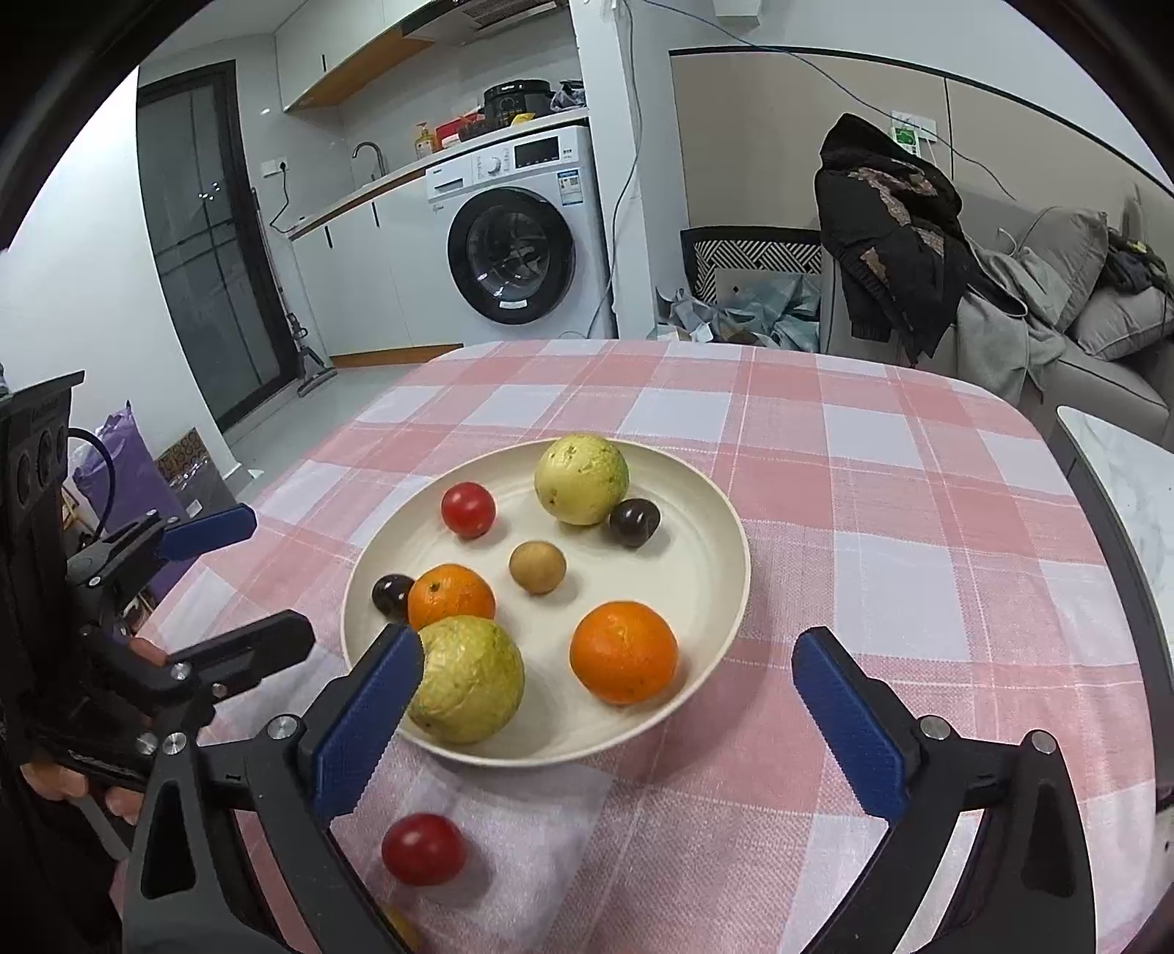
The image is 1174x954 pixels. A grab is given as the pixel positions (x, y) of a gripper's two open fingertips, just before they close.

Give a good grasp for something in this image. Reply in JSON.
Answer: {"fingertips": [[509, 579], [578, 588]]}

